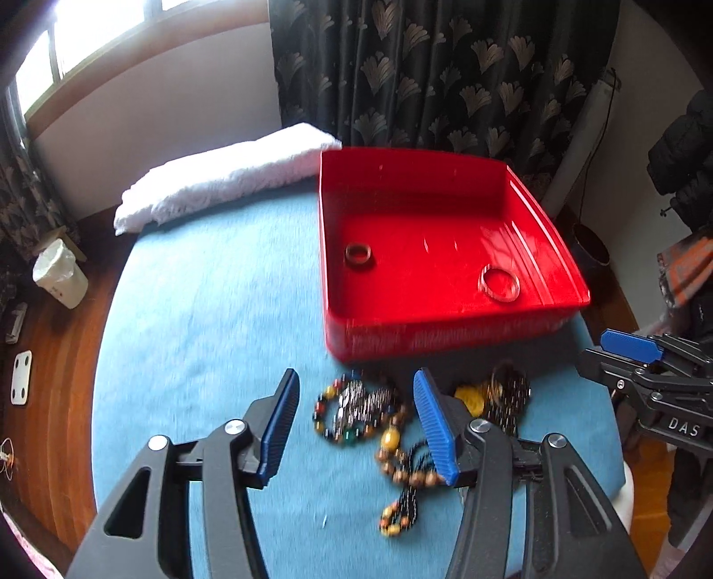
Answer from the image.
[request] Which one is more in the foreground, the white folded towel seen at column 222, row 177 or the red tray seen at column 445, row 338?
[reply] The red tray.
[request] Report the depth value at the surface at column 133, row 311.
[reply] 23 centimetres.
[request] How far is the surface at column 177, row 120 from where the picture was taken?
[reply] 67 centimetres.
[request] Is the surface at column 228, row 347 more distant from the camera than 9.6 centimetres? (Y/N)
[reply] Y.
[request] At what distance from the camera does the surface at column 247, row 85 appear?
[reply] 62 centimetres.
